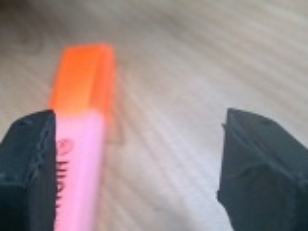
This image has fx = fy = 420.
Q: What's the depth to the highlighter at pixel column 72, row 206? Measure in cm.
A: 13.3 centimetres
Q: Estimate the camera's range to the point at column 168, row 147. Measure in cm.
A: 16.0 centimetres
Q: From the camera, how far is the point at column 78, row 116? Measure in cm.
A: 15.7 centimetres
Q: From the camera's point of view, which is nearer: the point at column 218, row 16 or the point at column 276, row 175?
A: The point at column 276, row 175
